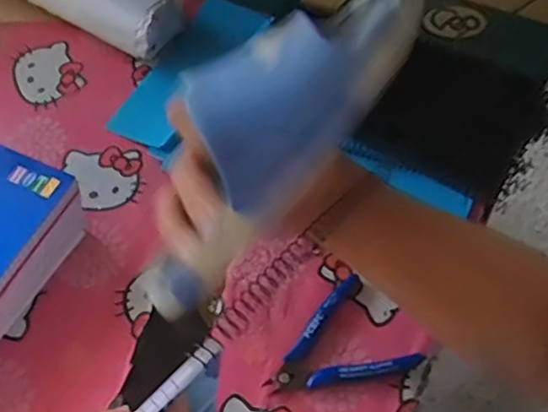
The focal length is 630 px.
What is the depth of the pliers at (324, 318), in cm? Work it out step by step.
Opposite edges: (270, 382), (425, 355)
True span across the line of sight ~ 12.6 cm
Apparent span = sqrt((425 - 270)**2 + (382 - 355)**2) = 157 px
Depth = focal length * true span / apparent span = 630 * 12.6 / 157 = 50.6 cm
